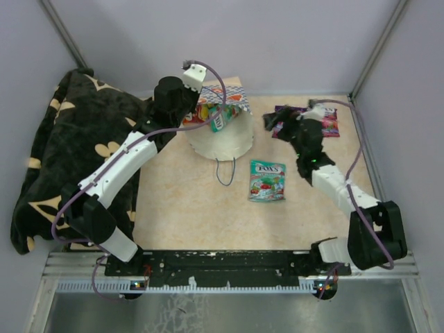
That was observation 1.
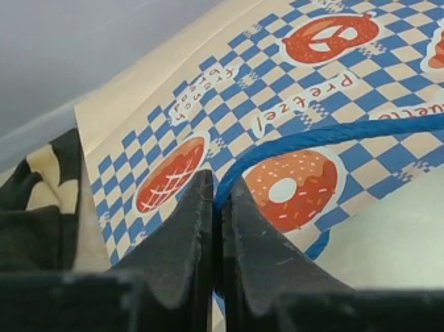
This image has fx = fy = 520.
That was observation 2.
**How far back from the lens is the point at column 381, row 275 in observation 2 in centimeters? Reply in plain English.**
I'd estimate 43.1 cm.

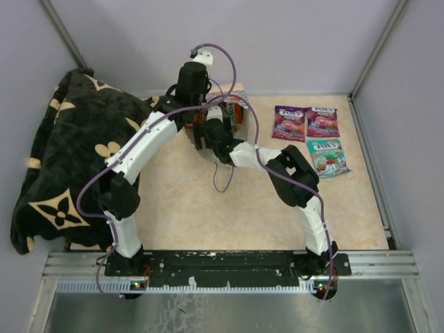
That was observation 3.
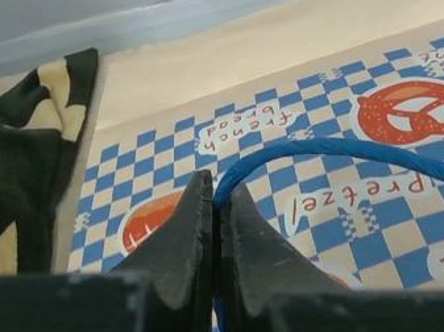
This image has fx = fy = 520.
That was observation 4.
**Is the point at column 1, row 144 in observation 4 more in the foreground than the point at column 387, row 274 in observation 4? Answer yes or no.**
no

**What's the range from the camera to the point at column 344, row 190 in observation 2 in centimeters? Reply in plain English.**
I'd say 19.2 cm.

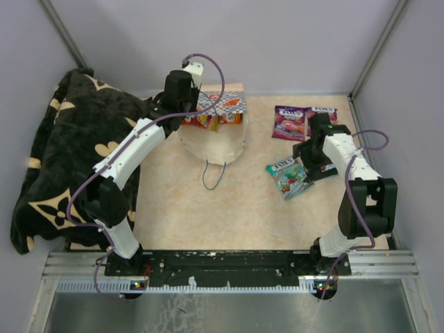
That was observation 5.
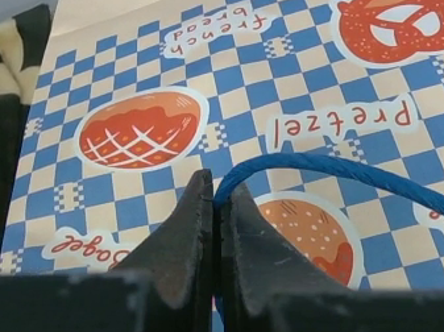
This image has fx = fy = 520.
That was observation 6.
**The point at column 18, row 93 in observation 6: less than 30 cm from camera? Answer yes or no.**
no

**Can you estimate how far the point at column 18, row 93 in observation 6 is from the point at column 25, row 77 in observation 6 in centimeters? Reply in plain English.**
Looks like 1.7 cm.

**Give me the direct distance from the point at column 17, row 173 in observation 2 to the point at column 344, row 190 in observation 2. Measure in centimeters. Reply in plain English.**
Estimated: 45.4 cm.

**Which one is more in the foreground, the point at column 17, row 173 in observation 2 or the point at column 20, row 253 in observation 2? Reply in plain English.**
The point at column 20, row 253 in observation 2 is nearer the lens.

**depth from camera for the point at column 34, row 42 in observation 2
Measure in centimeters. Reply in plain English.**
50.9 cm or so.

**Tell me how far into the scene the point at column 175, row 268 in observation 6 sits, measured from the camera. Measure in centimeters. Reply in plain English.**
It's 8.3 cm away.

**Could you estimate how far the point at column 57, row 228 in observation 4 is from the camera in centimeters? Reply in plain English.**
Looks like 47.3 cm.

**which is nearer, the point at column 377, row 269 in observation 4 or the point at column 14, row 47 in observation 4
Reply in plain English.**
The point at column 377, row 269 in observation 4, I think.

